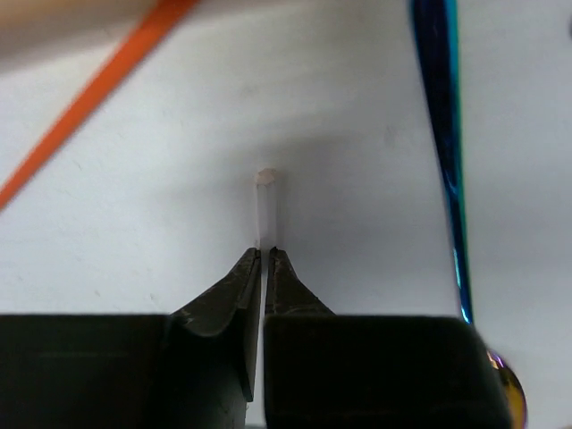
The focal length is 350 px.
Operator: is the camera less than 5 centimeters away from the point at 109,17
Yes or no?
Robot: No.
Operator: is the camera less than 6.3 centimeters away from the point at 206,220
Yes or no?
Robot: No.
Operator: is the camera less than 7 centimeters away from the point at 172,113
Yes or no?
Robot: No.
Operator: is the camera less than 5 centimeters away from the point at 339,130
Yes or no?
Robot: No.
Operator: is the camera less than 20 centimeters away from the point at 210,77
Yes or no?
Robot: Yes.
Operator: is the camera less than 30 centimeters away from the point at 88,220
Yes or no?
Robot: Yes.
